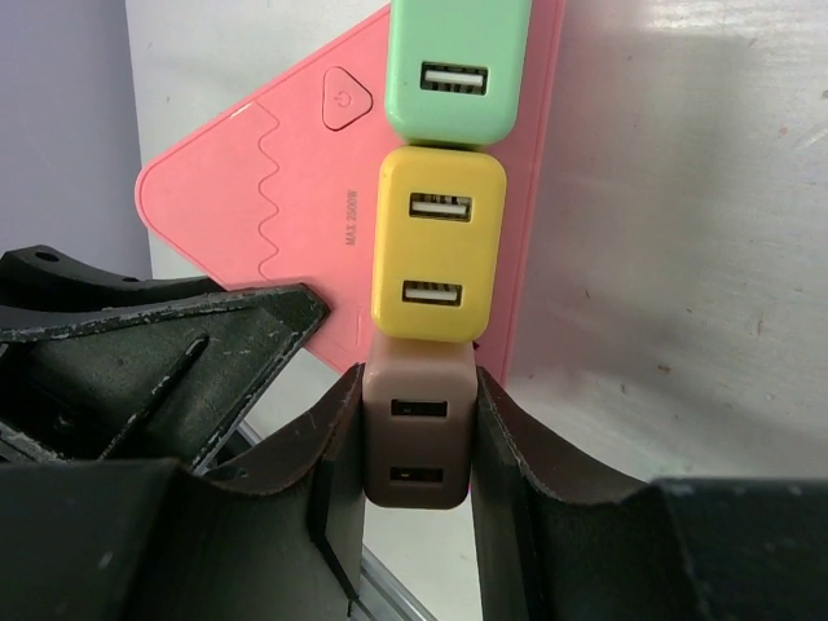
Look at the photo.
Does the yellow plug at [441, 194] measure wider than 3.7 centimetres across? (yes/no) No.
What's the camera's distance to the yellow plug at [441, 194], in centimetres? 10.7 centimetres or so.
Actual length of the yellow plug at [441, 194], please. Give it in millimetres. Approximately 41 millimetres.
